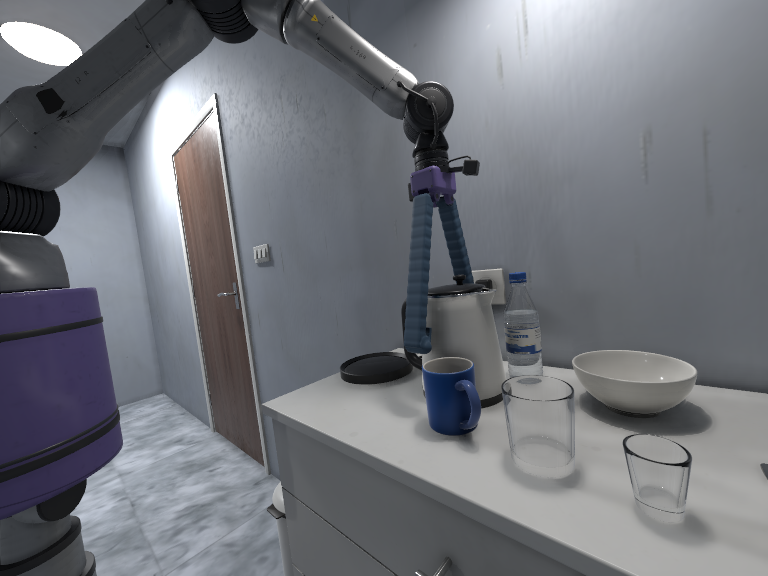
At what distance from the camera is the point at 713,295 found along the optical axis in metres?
0.514

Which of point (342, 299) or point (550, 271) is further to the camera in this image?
point (342, 299)

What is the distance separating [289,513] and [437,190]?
0.719 meters

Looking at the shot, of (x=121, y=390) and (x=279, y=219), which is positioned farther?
(x=121, y=390)

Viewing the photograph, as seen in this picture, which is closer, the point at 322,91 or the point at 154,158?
the point at 322,91

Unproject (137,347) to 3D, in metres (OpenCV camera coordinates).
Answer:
(-2.503, 0.604, 3.230)

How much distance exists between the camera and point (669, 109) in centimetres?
52.2

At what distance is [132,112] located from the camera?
102.25 inches

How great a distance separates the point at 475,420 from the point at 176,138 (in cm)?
255.2

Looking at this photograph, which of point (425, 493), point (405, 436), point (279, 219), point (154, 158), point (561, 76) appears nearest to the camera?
point (425, 493)

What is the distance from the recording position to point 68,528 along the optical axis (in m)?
0.616

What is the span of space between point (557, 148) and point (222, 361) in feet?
7.026

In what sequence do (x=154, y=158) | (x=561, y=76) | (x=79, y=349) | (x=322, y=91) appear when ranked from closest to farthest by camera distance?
(x=79, y=349) < (x=561, y=76) < (x=322, y=91) < (x=154, y=158)

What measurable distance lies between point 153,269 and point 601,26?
3538mm

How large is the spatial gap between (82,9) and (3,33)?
49.2 cm

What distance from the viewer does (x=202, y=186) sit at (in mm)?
1925

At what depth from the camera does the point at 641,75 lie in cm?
53.9

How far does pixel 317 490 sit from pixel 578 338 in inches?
23.19

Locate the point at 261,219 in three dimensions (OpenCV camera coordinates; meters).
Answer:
(-0.571, -0.319, 1.483)

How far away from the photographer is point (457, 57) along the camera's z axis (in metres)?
0.752

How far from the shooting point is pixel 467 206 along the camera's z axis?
78.2 cm

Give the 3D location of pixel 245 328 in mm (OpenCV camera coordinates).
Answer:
(-752, 220, 1726)

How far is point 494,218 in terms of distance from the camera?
741 millimetres
